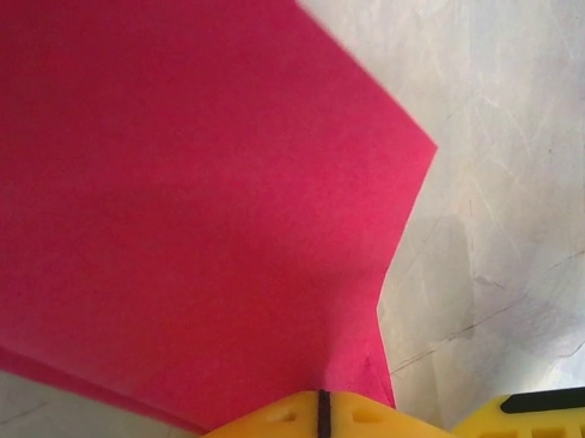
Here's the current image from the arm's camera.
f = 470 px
distance the paper near (162, 178) and point (465, 339) Answer: Around 4in
How far would I have to move to get from point (127, 296) to point (379, 244) in a straight line? Answer: Around 2in
Let me know whether the paper near (162, 178) is farther from the camera than 1.3in. (Y/N) Answer: Y
which one closer to camera, point (465, 339) or point (218, 254)? Answer: Point (218, 254)
Between point (458, 158) and point (317, 323), how far is it? Answer: Around 2in
Please compare point (127, 296) and point (317, 323) and say which is nearer to the camera. Answer: Point (127, 296)
Looking at this photo, what's the depth of point (379, 244)? Answer: Around 3in
In this picture, how far from the camera is point (458, 158)? Answer: Around 4in
